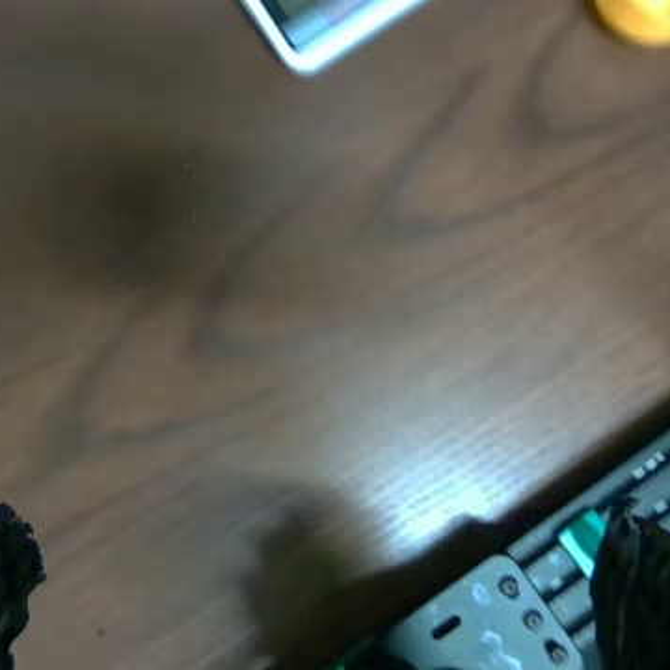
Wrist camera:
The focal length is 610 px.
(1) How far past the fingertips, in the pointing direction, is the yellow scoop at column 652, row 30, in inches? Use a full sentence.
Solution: The along-axis distance from the fingertips to the yellow scoop at column 652, row 30 works out to 10.5 in.
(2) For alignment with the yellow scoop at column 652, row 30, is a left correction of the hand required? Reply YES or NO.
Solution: NO.
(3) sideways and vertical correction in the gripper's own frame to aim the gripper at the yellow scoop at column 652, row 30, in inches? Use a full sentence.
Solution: The in-plane displacement from the gripper axis to the yellow scoop at column 652, row 30 amounts to 6.6 in right and 3.1 in up.
